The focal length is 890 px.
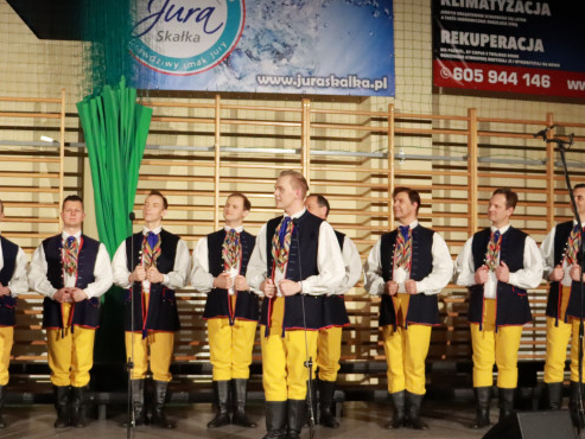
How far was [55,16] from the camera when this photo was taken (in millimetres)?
8060

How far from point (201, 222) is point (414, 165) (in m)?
2.03

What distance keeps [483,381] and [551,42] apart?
386 centimetres

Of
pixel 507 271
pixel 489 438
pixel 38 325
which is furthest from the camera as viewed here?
pixel 38 325

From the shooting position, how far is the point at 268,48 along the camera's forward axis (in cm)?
810

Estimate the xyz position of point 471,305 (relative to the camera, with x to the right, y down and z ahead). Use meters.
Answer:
(1.24, 0.61, 6.39)

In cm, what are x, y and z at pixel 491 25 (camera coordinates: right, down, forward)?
(182, -178, 862)

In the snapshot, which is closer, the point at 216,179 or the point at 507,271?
the point at 507,271

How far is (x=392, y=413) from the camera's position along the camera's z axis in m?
6.94

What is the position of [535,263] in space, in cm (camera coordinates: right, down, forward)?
(165, 31, 630)

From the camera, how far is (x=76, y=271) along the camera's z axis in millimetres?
6042

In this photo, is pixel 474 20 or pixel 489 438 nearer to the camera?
pixel 489 438

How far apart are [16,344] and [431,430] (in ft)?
12.1

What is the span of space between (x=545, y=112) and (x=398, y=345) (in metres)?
3.74

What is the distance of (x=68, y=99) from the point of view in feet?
26.1

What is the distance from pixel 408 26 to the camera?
851cm

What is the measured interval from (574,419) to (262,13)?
430 centimetres

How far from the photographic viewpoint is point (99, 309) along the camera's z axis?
6055 mm

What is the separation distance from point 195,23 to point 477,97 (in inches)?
111

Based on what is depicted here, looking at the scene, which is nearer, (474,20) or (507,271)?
(507,271)

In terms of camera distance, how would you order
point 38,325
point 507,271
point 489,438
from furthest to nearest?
point 38,325 → point 507,271 → point 489,438

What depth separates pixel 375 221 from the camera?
328 inches

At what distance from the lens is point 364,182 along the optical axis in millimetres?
8402
